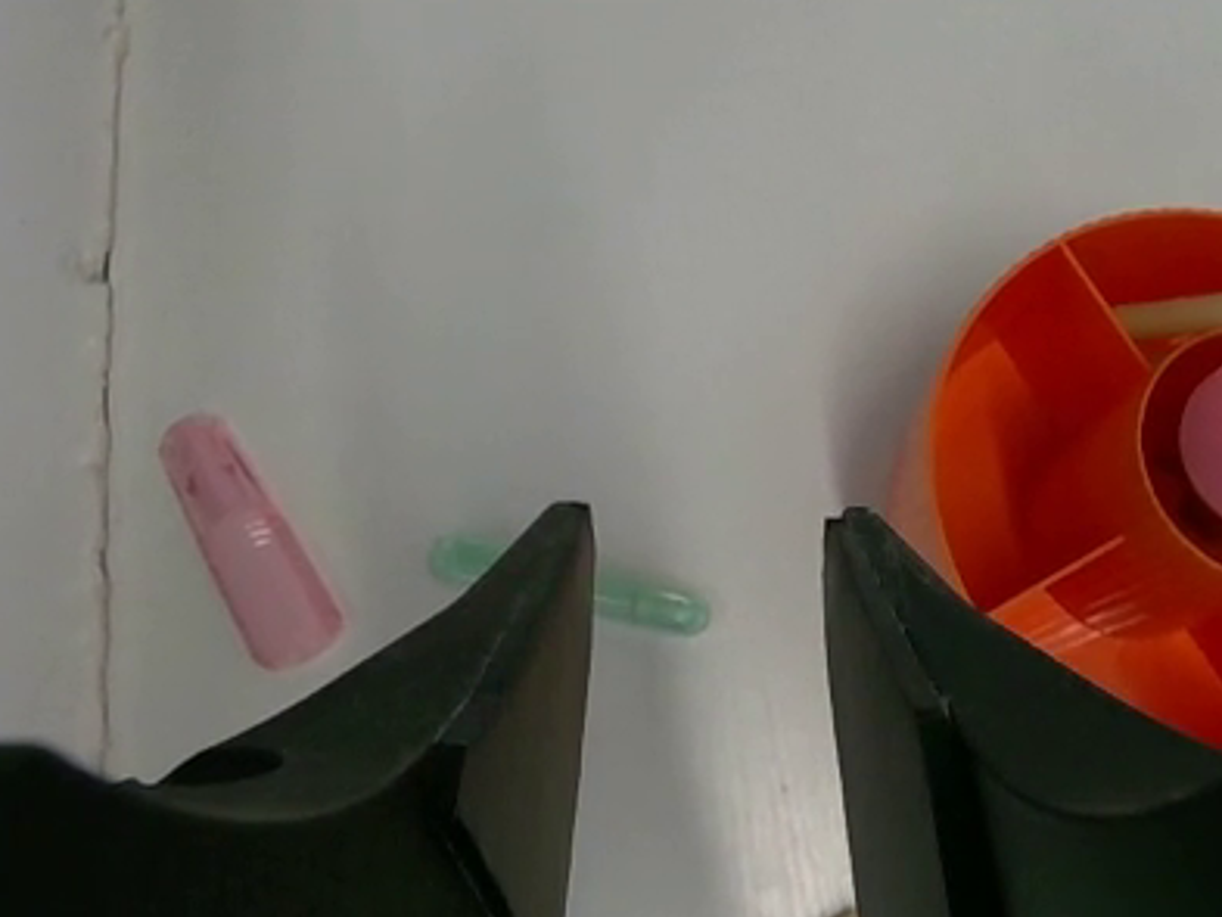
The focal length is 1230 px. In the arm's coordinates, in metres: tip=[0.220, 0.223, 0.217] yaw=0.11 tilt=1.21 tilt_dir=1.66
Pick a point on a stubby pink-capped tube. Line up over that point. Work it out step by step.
Stubby pink-capped tube: at (281, 601)
Going straight down, the gripper lands at: (681, 709)
Offset right in the picture ~ -0.119 m
Offset up in the picture ~ 0.030 m
Picture right, in the arm's axes = (cos(yaw), sin(yaw)) = (cos(0.11), sin(0.11)) = (0.994, 0.110)
Picture up, in the arm's axes = (-sin(yaw), cos(yaw)) = (-0.110, 0.994)
Move = offset right * picture right + offset up * picture up = -0.119 * (0.994, 0.110) + 0.030 * (-0.110, 0.994) = (-0.122, 0.017) m
Goal = tip + move = (0.220, 0.223) + (-0.122, 0.017) = (0.098, 0.240) m
Length of the move = sqrt((-0.122)**2 + 0.017**2) = 0.123 m
Lined up already (within 0.02 m)? 0.123 >= 0.02, so no
